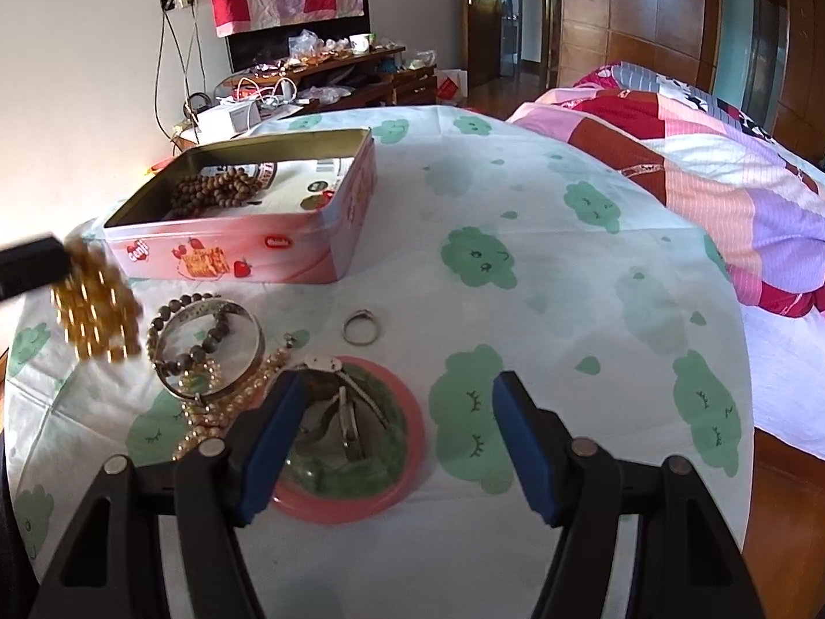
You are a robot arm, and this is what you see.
### I'd like to know the width of the jewelry at pixel column 363, row 312. Measure in m. Number only.
0.020

### How far apart, point to point, are the pink tin at pixel column 234, row 244 and the jewelry at pixel column 363, row 312, in m? Number only.
0.087

